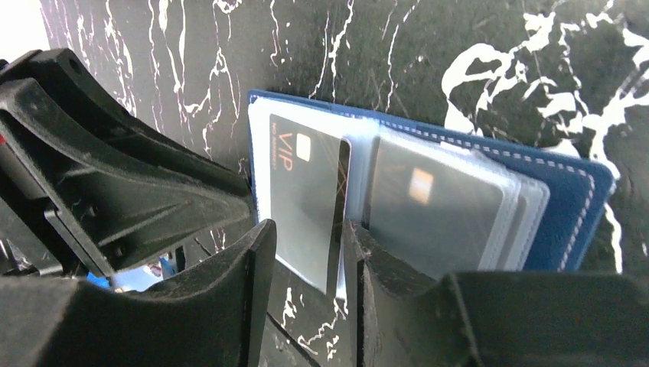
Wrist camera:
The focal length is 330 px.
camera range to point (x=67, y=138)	14 centimetres
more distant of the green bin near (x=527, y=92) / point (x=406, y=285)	no green bin visible
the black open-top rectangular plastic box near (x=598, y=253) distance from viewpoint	not in this picture
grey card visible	yes
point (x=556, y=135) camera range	10 centimetres
